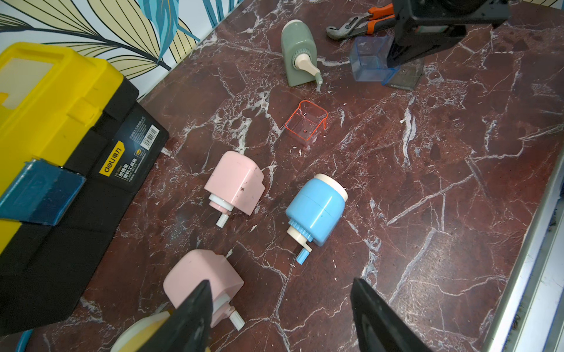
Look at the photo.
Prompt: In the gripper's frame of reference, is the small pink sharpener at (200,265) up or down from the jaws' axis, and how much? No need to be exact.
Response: down 10 centimeters

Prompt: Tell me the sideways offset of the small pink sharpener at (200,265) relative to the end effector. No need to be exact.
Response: left 9 centimeters

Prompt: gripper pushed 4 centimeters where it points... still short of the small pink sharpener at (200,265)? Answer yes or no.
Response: yes

